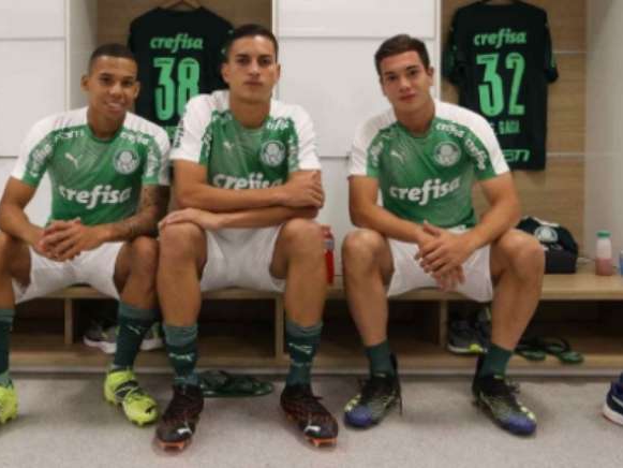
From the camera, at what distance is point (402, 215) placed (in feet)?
7.54

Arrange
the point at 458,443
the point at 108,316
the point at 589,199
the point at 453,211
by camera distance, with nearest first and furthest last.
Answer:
the point at 458,443 → the point at 453,211 → the point at 108,316 → the point at 589,199

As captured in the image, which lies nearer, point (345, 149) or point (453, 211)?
point (453, 211)

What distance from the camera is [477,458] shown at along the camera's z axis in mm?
1786

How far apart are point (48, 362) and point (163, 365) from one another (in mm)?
413

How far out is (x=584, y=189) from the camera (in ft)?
10.9

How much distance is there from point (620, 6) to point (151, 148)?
2105 millimetres

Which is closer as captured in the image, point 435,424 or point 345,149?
point 435,424

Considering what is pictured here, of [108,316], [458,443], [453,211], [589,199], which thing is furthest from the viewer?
[589,199]

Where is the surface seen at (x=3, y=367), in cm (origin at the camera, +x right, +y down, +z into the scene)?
(-92, 40, 198)

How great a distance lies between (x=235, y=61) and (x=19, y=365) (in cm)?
135

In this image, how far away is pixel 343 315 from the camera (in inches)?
121

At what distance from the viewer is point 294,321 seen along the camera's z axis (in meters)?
1.97

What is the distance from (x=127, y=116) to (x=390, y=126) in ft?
2.90

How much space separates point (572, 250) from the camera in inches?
114

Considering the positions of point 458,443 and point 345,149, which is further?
point 345,149

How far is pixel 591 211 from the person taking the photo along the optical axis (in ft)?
10.7

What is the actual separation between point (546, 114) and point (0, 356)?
2581 mm

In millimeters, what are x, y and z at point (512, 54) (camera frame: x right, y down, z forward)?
(927, -833, 3204)

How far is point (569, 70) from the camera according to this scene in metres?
3.32

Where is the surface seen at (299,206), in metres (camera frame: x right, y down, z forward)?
(-0.04, -0.08, 2.04)

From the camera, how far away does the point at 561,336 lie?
2787 mm

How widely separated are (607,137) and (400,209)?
1333mm
